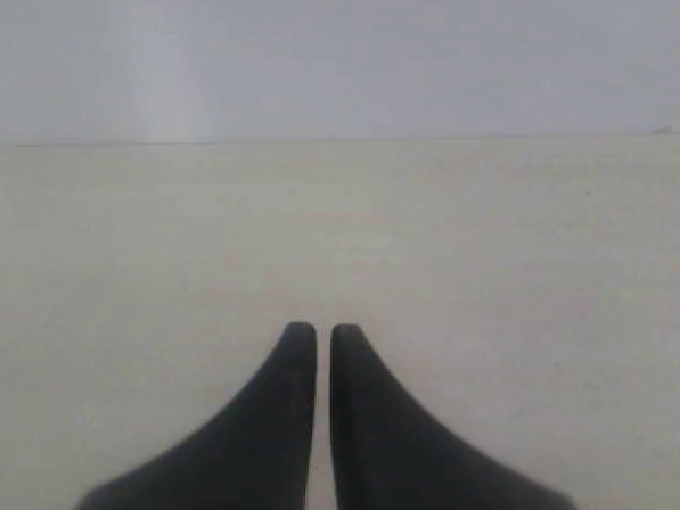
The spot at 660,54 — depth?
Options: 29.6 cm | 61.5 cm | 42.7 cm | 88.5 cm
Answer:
61.5 cm
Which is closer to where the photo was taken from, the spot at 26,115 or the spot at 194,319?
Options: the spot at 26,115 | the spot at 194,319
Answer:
the spot at 194,319
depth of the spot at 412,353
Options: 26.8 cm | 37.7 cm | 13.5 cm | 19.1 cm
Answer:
37.7 cm
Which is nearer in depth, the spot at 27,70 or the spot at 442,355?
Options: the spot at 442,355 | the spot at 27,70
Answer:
the spot at 442,355
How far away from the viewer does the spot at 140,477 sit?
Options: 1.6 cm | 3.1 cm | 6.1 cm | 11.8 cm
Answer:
6.1 cm
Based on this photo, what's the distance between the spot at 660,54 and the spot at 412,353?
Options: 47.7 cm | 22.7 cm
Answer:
47.7 cm
